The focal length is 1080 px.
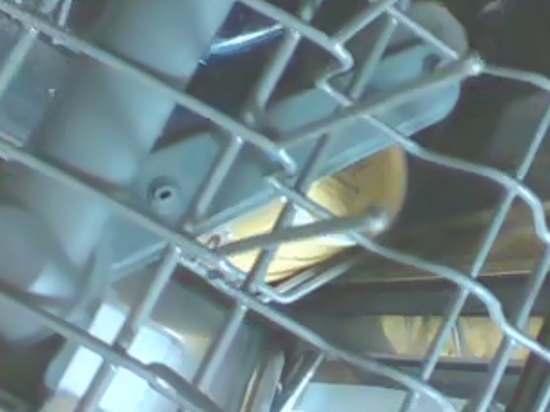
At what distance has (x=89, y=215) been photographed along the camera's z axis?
0.29 m

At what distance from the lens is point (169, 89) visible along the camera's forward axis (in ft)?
0.94

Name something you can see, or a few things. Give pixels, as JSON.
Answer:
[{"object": "rack wires", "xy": [80, 78]}]

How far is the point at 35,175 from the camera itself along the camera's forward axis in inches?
11.26

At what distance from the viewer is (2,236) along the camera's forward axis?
0.28 meters

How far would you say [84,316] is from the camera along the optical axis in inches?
11.65

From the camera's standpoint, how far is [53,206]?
28.4 cm
